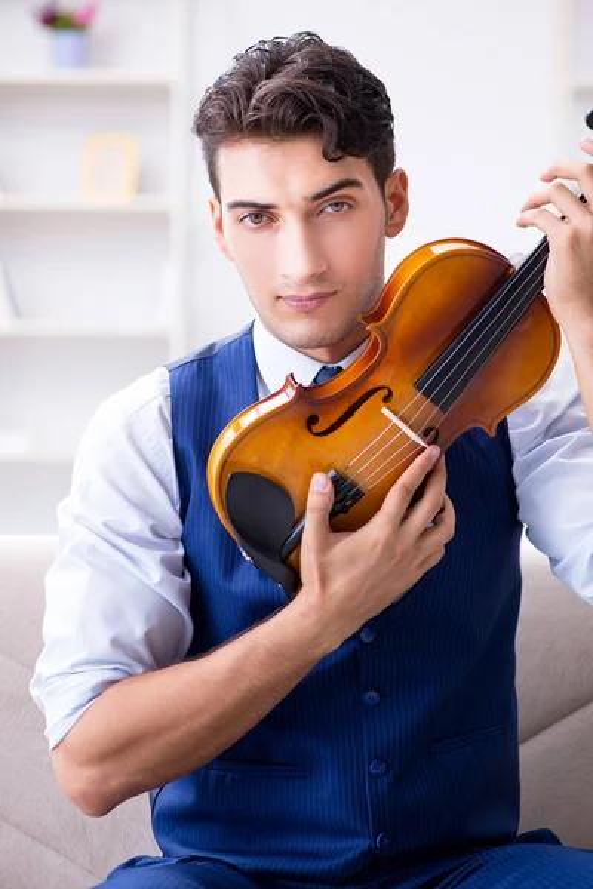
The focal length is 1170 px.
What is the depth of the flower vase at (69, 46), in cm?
449.2
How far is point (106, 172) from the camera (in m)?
4.539
